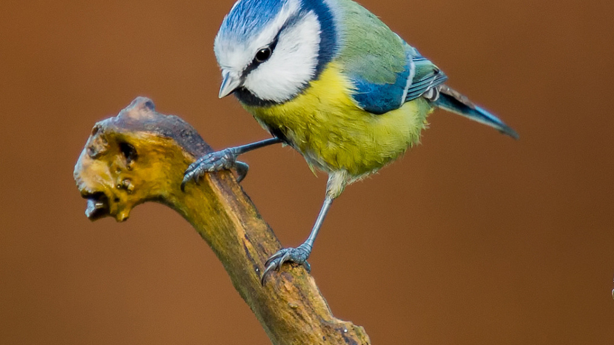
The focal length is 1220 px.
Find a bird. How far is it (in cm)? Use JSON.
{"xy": [327, 88], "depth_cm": 38.0}
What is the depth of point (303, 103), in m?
0.376
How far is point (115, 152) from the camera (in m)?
0.363
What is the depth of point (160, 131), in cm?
36.7
